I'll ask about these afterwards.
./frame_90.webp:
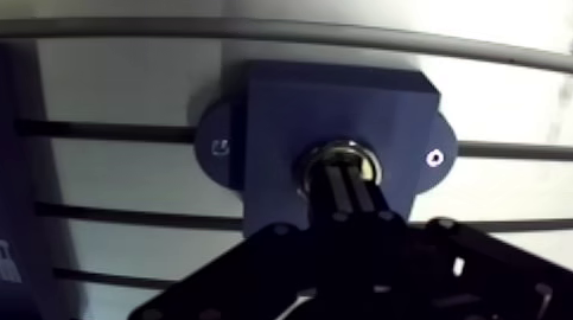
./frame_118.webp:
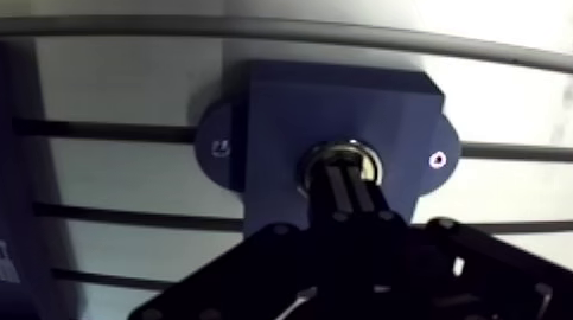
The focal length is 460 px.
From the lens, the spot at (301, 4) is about 7 inches away.
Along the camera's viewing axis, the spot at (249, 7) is 7 inches out.
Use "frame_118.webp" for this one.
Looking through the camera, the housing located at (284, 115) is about 7 inches away.
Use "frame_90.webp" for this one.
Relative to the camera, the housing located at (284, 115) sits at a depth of 7 inches.
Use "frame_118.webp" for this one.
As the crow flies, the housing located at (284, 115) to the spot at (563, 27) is 5 inches.
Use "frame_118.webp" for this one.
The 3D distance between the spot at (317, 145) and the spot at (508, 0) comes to 4 inches.
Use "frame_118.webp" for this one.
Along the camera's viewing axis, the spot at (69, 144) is 8 inches out.
